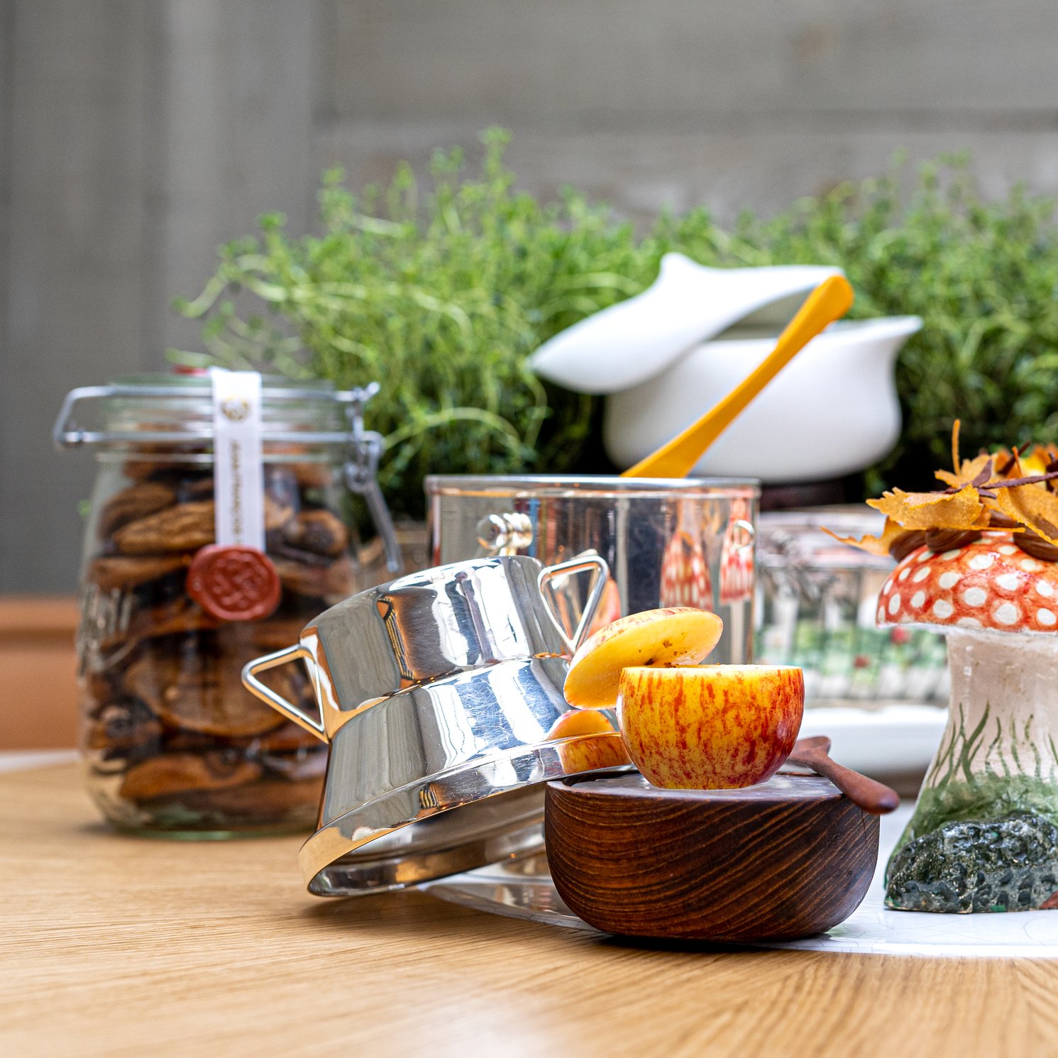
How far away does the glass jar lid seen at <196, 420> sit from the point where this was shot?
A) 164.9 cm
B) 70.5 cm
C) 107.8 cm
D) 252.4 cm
C) 107.8 cm
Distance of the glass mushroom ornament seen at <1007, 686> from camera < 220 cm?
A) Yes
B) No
A) Yes
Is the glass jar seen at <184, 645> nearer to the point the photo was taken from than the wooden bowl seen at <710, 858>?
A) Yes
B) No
B) No
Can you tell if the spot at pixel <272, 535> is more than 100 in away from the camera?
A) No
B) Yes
A) No
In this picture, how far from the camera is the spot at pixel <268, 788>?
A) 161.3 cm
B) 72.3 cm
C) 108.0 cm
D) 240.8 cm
C) 108.0 cm
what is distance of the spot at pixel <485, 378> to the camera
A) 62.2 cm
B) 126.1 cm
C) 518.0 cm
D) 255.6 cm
B) 126.1 cm
